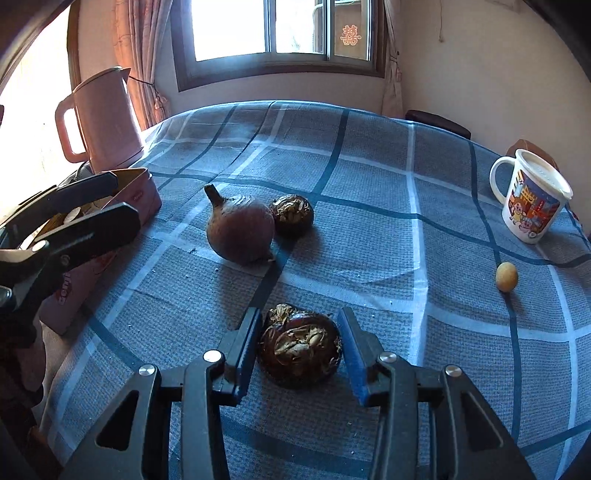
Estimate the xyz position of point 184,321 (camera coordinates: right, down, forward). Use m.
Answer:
(-0.076, 0.045, 0.134)

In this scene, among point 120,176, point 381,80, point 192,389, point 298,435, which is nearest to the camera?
point 192,389

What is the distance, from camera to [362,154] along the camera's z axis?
28.2cm

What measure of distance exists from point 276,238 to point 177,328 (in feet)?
0.339

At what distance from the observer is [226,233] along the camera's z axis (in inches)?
5.75

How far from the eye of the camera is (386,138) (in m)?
0.278

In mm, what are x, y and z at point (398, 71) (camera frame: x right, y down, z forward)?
(946, -1731, 1463)

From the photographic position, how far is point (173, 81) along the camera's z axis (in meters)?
0.752

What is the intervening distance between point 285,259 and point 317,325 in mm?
74

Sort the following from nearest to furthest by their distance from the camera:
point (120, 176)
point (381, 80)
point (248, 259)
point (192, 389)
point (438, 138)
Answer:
point (192, 389)
point (248, 259)
point (120, 176)
point (438, 138)
point (381, 80)

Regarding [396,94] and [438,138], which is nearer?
[438,138]

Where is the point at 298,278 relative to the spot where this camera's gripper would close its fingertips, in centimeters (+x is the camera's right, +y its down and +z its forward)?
(-0.1, -2.0, 2.8)

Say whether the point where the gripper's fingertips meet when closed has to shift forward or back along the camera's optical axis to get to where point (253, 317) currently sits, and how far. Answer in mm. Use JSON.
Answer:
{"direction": "back", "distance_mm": 24}

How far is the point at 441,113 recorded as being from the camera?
158.2 centimetres

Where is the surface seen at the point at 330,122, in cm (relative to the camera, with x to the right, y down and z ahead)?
(5.0, -20.1, 30.1)

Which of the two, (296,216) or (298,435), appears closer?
(298,435)

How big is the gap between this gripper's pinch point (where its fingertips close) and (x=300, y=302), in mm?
16

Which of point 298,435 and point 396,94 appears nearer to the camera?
point 298,435

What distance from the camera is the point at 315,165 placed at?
274 mm

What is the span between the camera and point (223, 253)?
153 mm

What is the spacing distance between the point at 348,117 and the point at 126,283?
13.90 inches

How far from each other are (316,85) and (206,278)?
1.676 m

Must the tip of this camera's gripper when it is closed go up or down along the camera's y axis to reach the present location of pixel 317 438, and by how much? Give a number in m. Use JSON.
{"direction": "down", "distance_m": 0.057}

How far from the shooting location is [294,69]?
3.632ft

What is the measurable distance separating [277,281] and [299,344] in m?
0.066

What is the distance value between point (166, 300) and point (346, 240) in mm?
148

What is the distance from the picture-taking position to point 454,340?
4.65 inches
